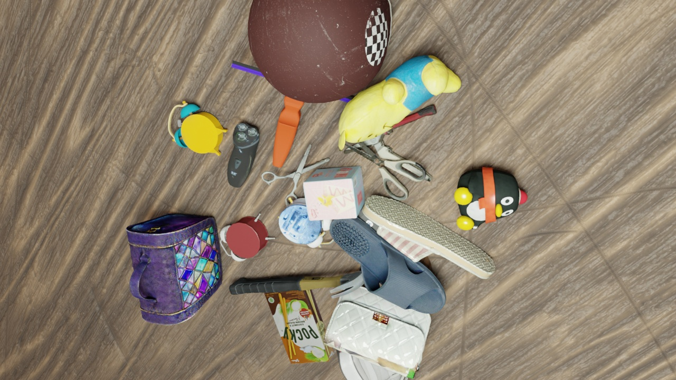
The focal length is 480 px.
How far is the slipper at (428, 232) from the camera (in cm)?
88.9
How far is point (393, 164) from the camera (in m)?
0.897
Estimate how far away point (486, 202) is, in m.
0.779
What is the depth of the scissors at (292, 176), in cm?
98.6
